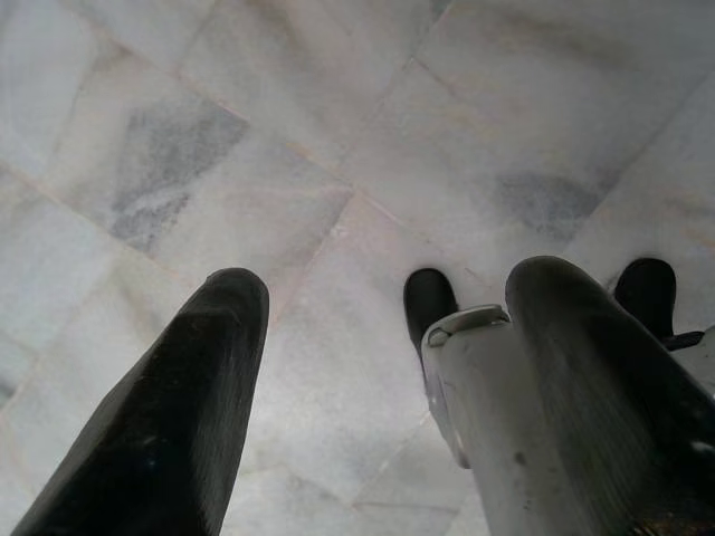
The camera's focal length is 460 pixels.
Question: The surface at 72,123 is how far from the camera (mm)? A rough figure will do. Reply in plain English.
Answer: The camera is 679 mm from the surface at 72,123.

Question: How far off is the marble floor at pixel 336,134 from whoever took this picture (mm)? A rough figure will do. Reply in plain English.
Answer: Around 634 mm.

Question: Which is the more faraway one, the surface at 383,420 or the surface at 245,419? Reply in plain English.
Answer: The surface at 383,420 lies farther out.

Question: If I'm looking through this camera, how far away is the surface at 688,78 (mm)? A rough figure will do. Reply in plain English.
Answer: About 595 mm.

Question: Is it more than 300 mm from the camera to the surface at 160,290?
Answer: yes

Question: What depth would a depth sensor at the camera report for the surface at 232,277 (mm)? A rough figure will do. Reply in plain English.
Answer: Its depth is about 92 mm.

